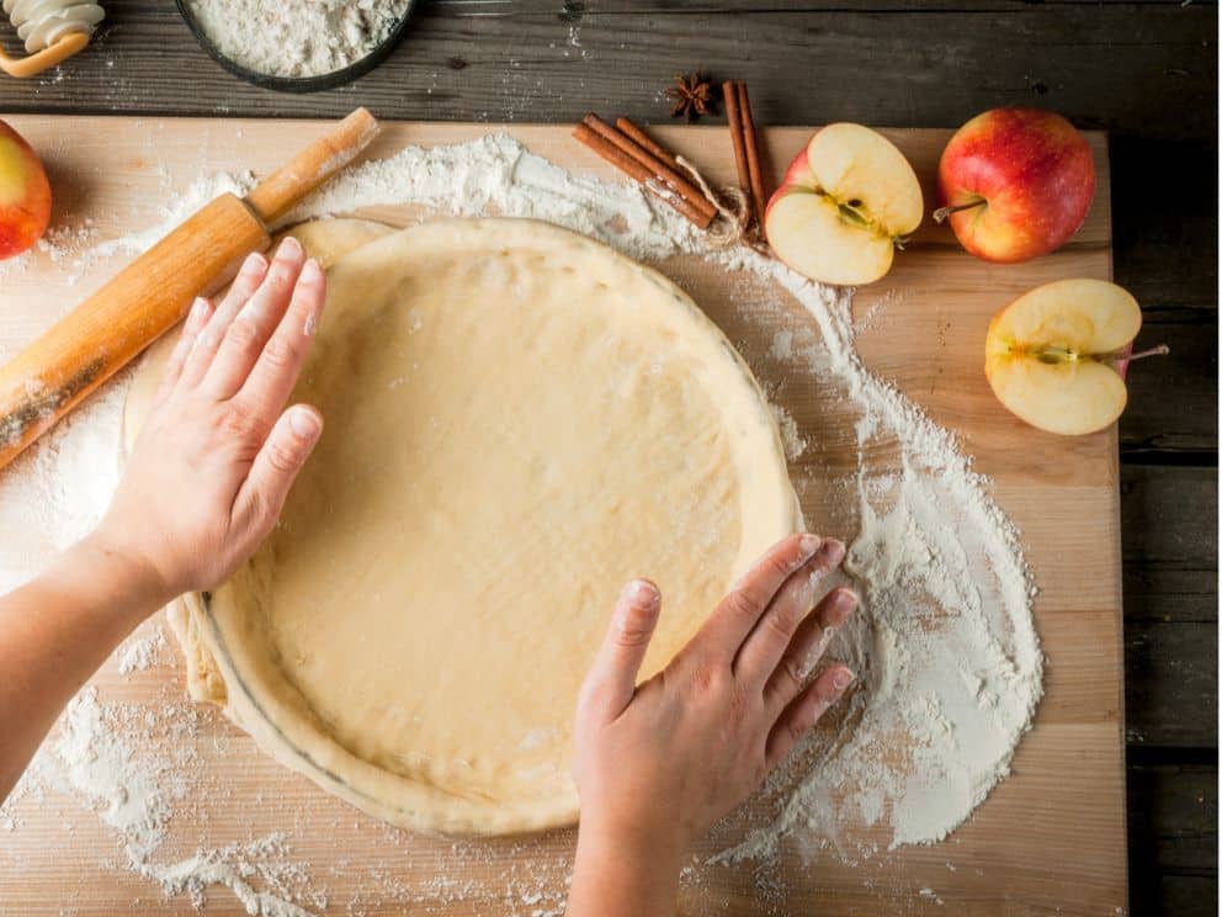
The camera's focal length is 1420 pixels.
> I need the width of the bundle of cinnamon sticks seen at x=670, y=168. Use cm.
9.2
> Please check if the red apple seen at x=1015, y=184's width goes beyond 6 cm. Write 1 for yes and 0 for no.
1
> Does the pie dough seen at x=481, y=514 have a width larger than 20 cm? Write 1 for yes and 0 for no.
1
